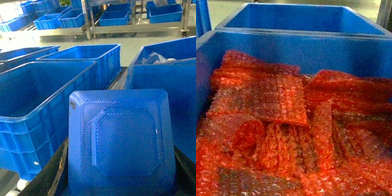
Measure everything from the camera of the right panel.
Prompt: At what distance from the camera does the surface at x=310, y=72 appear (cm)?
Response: roughly 58.1 cm

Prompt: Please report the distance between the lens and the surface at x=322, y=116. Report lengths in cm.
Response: roughly 41.9 cm

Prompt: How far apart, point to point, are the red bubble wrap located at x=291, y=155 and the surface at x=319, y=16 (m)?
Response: roughly 0.742 m

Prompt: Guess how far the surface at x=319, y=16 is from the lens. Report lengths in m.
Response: roughly 0.999 m

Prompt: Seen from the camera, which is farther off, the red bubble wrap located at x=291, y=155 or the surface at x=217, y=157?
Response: the red bubble wrap located at x=291, y=155

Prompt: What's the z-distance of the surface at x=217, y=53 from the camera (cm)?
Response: roughly 53.2 cm

